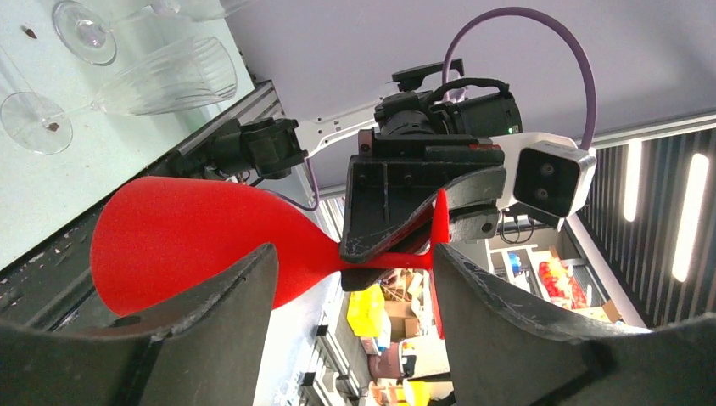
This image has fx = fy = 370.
Report the depth value at the point at <534, 211>. [m] Use a full sentence. -> The camera's distance to the point at <534, 211> comes out to 0.256m.
Does the point at <22, 98> lie beyond 0.5m of the camera? Answer yes or no. -> no
Which is further into the scene, the point at <692, 31> or the point at <400, 115>? Use a full sentence. -> Seen from the camera, of the point at <692, 31> and the point at <400, 115> the further one is the point at <692, 31>.
Looking at this photo, what's the depth of the point at <455, 29> (m)? Use a full sentence. -> From the lens, the point at <455, 29> is about 0.726m away.
